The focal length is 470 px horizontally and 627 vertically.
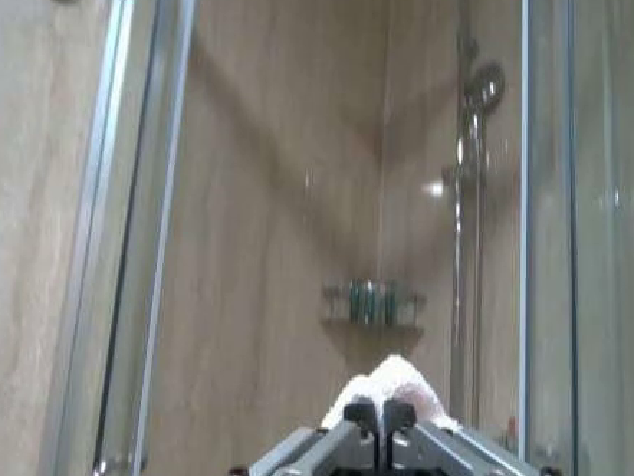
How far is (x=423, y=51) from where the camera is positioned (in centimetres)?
153.1

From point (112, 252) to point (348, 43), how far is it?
92.8 centimetres

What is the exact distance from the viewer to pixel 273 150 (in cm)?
138.8

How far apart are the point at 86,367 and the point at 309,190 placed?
707 millimetres

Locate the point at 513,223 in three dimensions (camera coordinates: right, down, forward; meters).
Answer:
(0.493, -0.028, 1.118)

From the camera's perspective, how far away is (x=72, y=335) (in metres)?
1.019

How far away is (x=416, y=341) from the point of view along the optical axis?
137.6 centimetres

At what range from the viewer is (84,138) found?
3.645 feet

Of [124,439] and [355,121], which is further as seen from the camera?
[355,121]

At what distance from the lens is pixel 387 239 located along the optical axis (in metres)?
1.563

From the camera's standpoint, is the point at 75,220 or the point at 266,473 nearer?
the point at 266,473

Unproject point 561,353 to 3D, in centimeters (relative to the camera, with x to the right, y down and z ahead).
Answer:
(32.6, 11.4, 58.6)

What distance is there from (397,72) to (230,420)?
3.373 feet

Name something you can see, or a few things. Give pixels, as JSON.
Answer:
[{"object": "towel", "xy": [386, 381]}]

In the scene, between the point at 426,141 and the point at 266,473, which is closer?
the point at 266,473

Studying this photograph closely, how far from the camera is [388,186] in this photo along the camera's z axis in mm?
1595

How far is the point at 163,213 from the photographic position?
2.393ft

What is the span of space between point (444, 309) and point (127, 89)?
0.931 m
